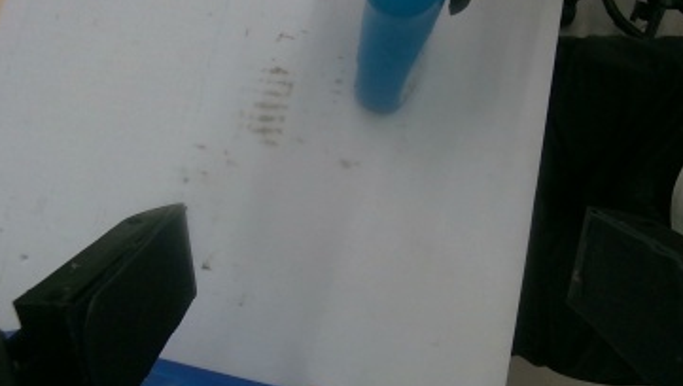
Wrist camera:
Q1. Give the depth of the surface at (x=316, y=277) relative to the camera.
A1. Approximately 0.337 m

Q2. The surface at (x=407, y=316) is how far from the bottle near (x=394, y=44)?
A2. Approximately 0.208 m

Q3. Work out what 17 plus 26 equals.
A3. 17 plus 26 equals 43.

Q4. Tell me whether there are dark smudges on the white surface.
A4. Yes, there are.

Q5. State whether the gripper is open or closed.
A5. The gripper is open, with its two jaws wide apart.

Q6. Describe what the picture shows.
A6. Two dark gripper jaws are seen over a smudged white surface, with a blue cup or bottle near the top and dark material to the right.

